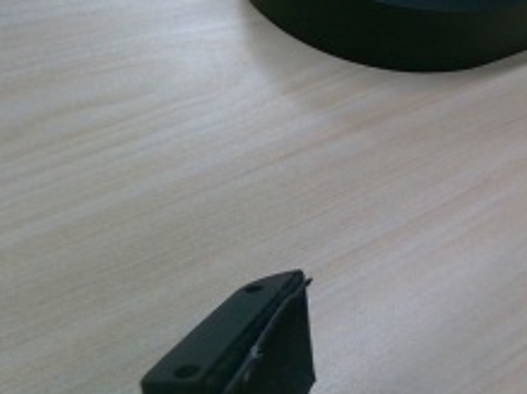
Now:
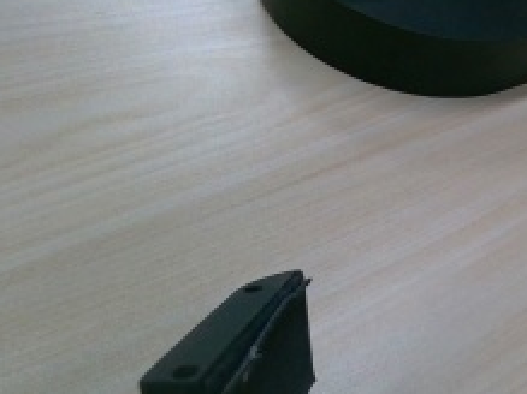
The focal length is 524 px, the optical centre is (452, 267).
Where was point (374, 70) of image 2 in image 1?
[352, 47]
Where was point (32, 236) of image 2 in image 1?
[3, 224]
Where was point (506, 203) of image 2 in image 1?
[490, 177]
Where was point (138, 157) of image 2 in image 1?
[110, 143]
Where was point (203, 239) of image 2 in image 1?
[176, 222]
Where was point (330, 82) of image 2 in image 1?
[308, 61]
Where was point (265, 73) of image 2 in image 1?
[241, 54]
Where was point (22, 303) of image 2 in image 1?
out of view
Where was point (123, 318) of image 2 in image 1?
[95, 303]
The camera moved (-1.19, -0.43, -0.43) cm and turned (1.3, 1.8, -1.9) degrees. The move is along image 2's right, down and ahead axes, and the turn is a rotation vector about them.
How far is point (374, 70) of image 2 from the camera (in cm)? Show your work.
Same point in image 1: (352, 47)
Lens distortion: small
Corrected for the turn = (352, 47) rotated by (-1.3, -1.8, 1.9) degrees = (343, 56)
Parallax in x = 343 − 374 = -31 px
Pixels from centre = 343 − 452 = -109 px
Depth = (focal length × move right − pixels from centre × move ahead) / parallax = (524 × (-1.19) − (-109) × (-0.43)) / (-31) = (-623.56 − 46.87) / (-31) = -670.43 / (-31) = 21.6 cm
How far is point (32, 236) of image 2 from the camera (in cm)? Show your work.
Same point in image 1: (3, 224)
Lens distortion: too large to triangulate
Depth by eye ≈ 14.9 cm
